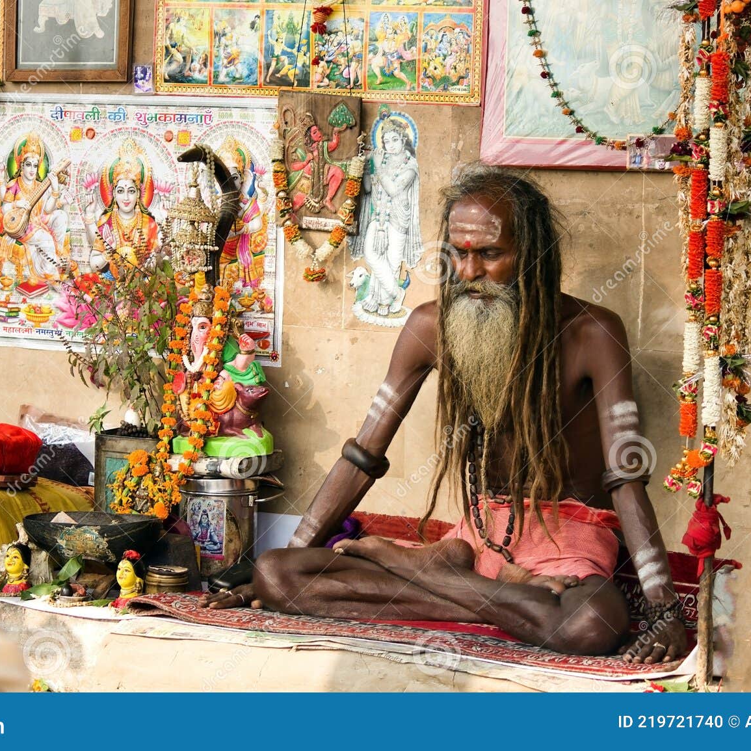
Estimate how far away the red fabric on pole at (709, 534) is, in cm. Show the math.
Endpoints: (727, 497), (698, 573)
True size ≈ 27.9 cm
Apparent size = sqrt((727 - 698)^2 + (573 - 497)^2) = 81 px
Focal length ≈ 1150 px
Distance = focal length * true size / apparent size = 1150 * 27.9 / 81 = 396.1 cm
